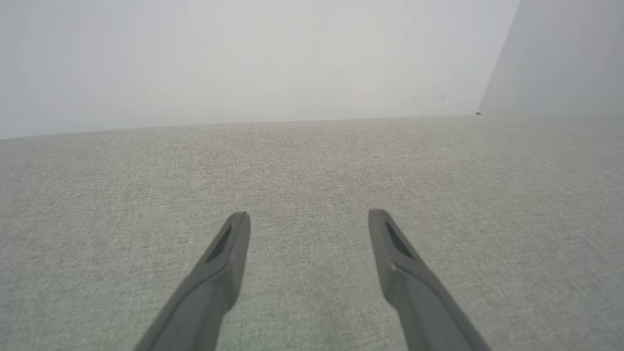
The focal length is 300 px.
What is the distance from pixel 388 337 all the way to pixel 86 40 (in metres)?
0.531

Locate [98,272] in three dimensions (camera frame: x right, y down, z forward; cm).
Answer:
(-11.4, 5.2, 15.5)

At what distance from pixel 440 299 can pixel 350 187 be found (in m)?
0.161

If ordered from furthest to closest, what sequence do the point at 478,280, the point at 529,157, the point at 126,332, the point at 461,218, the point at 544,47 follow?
the point at 544,47 > the point at 529,157 > the point at 461,218 > the point at 478,280 > the point at 126,332

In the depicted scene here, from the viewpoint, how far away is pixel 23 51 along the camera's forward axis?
0.408 metres

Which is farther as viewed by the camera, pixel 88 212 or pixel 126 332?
pixel 88 212

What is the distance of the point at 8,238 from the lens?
172 millimetres

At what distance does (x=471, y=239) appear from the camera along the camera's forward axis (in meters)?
0.187

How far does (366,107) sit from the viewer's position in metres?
0.600

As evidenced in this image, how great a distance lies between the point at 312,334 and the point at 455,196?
0.151 metres

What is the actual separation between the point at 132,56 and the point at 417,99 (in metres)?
0.515

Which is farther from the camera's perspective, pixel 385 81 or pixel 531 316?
pixel 385 81

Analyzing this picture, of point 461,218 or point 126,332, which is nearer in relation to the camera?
point 126,332

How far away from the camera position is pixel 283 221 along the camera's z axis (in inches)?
7.60

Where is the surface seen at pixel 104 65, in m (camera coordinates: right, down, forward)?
(-0.309, -0.164, 0.445)

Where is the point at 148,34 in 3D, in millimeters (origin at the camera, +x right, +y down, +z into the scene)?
(-240, -206, 441)

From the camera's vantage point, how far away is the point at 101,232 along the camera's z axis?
179 millimetres

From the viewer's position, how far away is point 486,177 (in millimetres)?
247

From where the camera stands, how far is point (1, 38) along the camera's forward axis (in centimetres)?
39.2

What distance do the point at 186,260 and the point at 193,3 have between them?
1.357 feet

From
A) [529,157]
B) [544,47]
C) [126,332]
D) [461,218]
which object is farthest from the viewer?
[544,47]

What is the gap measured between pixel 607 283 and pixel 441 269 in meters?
0.104

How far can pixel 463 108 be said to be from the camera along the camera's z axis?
0.656m
